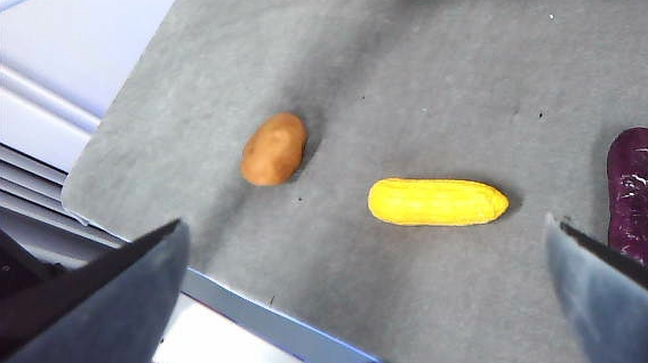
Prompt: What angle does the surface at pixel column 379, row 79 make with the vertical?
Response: 90°

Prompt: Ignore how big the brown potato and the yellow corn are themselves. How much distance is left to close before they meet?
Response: 0.131 m

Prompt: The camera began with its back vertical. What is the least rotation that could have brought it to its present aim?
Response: 47°

